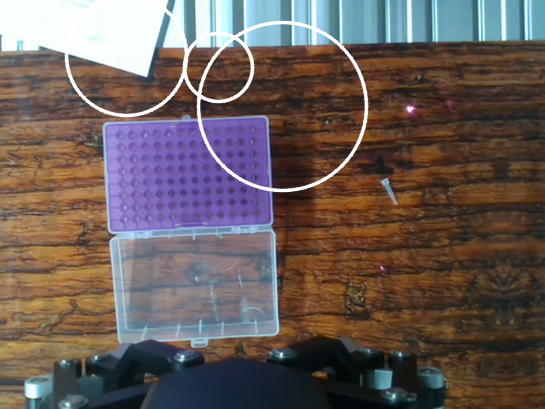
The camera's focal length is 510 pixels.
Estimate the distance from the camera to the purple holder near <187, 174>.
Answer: 37.6 cm
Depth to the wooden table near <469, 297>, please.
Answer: 43.9 cm
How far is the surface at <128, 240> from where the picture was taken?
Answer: 41.3 cm
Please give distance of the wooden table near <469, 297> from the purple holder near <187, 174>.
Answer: 25.5 cm
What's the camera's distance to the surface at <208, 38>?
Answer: 42.3 cm
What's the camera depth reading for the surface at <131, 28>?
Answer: 41.4 cm
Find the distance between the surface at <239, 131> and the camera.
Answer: 38.0 cm
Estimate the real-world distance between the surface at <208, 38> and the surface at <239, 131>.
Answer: 9.8 cm
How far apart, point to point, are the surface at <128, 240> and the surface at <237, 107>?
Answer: 14.1 cm
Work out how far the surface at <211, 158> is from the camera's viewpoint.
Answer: 37.8 cm
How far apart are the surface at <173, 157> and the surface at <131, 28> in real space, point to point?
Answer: 12.3 cm
